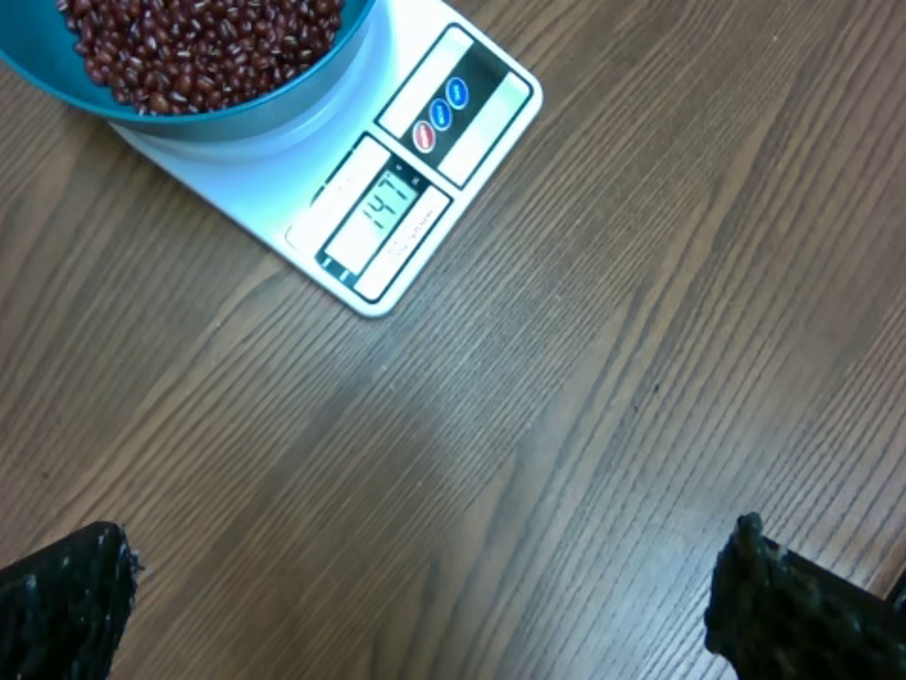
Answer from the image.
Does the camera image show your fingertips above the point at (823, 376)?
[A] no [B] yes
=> A
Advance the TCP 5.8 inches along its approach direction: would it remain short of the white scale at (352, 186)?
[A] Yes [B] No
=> A
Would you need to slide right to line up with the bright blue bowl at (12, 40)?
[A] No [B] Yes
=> A
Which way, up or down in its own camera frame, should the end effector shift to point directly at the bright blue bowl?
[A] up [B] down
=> A
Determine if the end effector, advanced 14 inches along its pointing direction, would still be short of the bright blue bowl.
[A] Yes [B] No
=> B
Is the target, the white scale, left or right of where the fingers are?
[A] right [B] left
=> B
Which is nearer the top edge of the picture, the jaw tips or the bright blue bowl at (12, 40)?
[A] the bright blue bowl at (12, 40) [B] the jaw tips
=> A
